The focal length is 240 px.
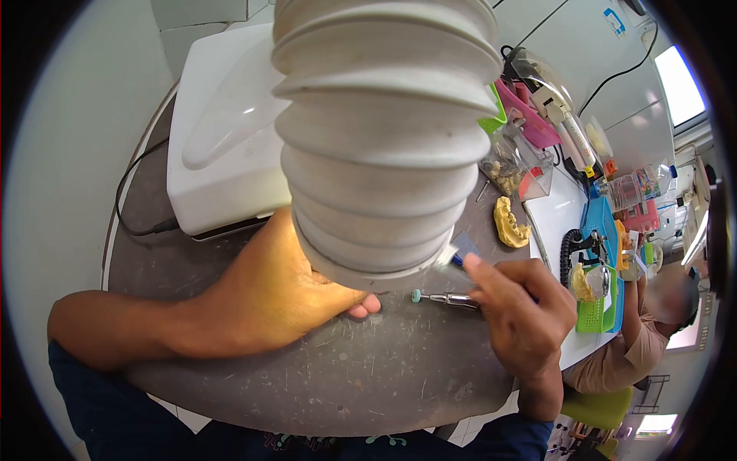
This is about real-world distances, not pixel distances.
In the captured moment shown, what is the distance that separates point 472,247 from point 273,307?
20.6cm

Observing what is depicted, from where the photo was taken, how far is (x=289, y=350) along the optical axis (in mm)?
168

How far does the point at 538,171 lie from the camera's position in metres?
0.240

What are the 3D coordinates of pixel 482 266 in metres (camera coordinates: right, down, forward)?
(0.079, 0.018, 0.146)

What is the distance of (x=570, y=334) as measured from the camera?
0.286 m

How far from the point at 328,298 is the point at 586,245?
0.433 m

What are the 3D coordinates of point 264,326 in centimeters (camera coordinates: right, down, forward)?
(-5.0, 4.3, 10.5)

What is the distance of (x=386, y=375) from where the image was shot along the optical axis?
18.7 centimetres

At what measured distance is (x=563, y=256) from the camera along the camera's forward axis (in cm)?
29.4

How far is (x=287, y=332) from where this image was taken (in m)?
0.110

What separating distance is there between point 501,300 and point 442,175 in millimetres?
121

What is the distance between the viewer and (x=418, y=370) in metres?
0.196

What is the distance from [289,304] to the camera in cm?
11.3

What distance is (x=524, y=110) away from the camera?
10.89 inches

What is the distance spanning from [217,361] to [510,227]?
323mm

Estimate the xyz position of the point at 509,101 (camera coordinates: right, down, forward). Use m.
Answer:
(0.226, -0.218, 0.271)
